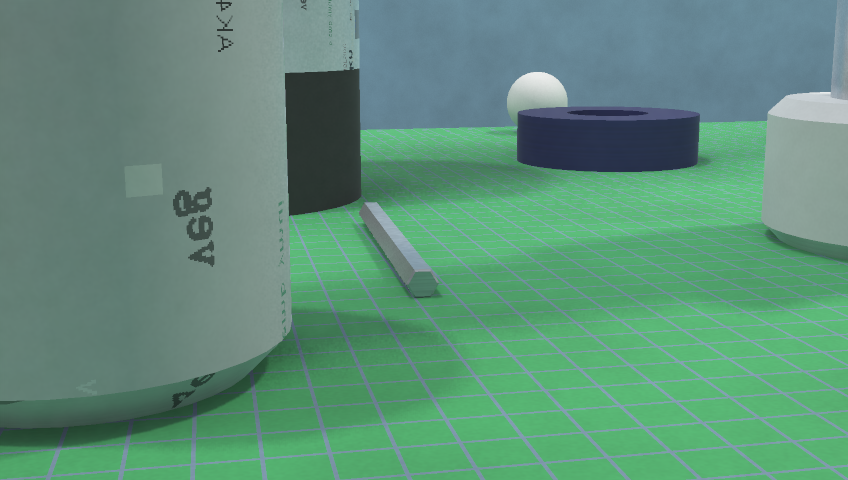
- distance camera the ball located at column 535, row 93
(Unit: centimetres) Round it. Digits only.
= 51
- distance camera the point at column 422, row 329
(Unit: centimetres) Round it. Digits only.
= 18
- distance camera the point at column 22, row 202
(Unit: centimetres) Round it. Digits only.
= 13
